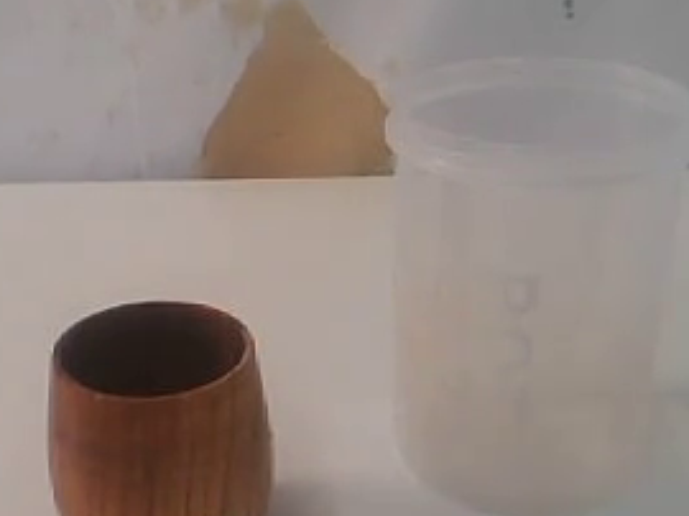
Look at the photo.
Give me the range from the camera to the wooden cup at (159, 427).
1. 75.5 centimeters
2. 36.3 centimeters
2. 36.3 centimeters

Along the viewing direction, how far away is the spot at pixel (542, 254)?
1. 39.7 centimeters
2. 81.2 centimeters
1. 39.7 centimeters

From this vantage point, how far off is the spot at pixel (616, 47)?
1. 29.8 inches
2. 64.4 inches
1. 29.8 inches

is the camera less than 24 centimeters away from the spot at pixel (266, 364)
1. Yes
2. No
2. No

